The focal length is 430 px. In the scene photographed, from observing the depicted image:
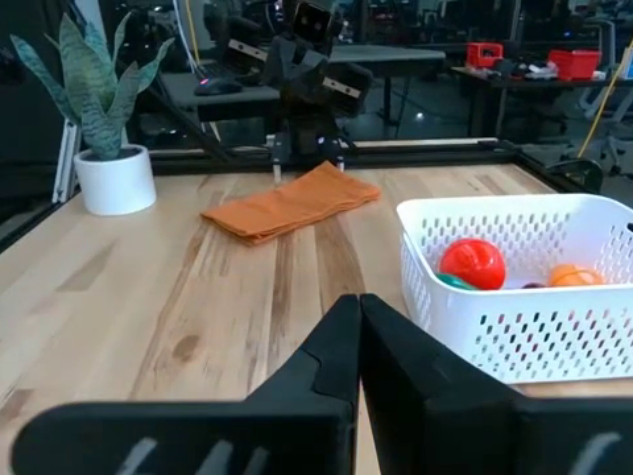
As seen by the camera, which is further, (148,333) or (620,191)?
(620,191)

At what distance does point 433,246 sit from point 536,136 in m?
4.189

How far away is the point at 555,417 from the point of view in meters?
0.035

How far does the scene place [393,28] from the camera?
341.4 centimetres

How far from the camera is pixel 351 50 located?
1.381 m

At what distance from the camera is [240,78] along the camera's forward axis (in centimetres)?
116.8

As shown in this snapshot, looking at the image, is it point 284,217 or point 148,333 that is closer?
point 148,333

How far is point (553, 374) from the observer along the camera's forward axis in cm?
29.1

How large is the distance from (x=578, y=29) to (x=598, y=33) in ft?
0.472

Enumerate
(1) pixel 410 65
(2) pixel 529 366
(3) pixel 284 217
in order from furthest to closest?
(1) pixel 410 65 → (3) pixel 284 217 → (2) pixel 529 366

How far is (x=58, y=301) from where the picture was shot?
0.398 m

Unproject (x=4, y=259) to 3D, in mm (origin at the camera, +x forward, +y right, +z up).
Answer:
(474, -345, -24)

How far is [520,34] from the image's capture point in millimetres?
3337

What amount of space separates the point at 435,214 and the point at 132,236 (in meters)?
0.356

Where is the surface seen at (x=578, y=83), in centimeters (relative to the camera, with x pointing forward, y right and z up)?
(218.0, 135.3, 79.5)

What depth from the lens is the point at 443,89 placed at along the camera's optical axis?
3.640m

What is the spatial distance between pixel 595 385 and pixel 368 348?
288 millimetres
